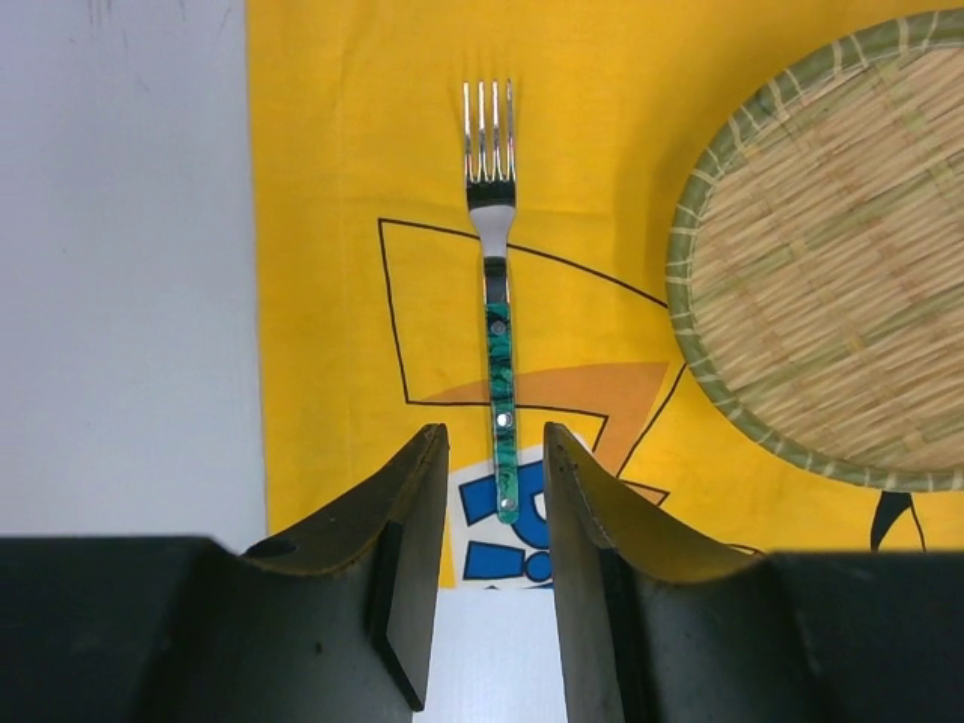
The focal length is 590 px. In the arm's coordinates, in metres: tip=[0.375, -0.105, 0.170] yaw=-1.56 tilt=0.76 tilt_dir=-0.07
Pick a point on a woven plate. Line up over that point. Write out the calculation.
Woven plate: pixel (815, 267)
Where the gripper would land: (476, 366)
Error right in the picture ~ 0.142 m
Error up in the picture ~ 0.046 m
Picture right, in the arm's axes = (cos(yaw), sin(yaw)) = (cos(-1.56), sin(-1.56)) = (0.011, -1.000)
Picture up, in the arm's axes = (-sin(yaw), cos(yaw)) = (1.000, 0.011)
Move = error right * picture right + error up * picture up = 0.142 * (0.011, -1.000) + 0.046 * (1.000, 0.011) = (0.048, -0.141) m
Goal = tip + move = (0.375, -0.105) + (0.048, -0.141) = (0.423, -0.246) m
Length of the move = sqrt(0.048**2 + (-0.141)**2) = 0.149 m
Lined up to begin with (within 0.02 m)? 0.149 >= 0.02, so no
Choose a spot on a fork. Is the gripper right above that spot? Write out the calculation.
Fork: pixel (490, 184)
Where the gripper would land: (476, 366)
Error right in the picture ~ 0.007 m
Error up in the picture ~ 0.088 m
Picture right, in the arm's axes = (cos(yaw), sin(yaw)) = (cos(-1.56), sin(-1.56)) = (0.011, -1.000)
Picture up, in the arm's axes = (-sin(yaw), cos(yaw)) = (1.000, 0.011)
Move = error right * picture right + error up * picture up = 0.007 * (0.011, -1.000) + 0.088 * (1.000, 0.011) = (0.088, -0.006) m
Goal = tip + move = (0.375, -0.105) + (0.088, -0.006) = (0.463, -0.111) m
Length of the move = sqrt(0.088**2 + (-0.006)**2) = 0.088 m
Lined up (within 0.02 m)? 0.088 >= 0.02, so no
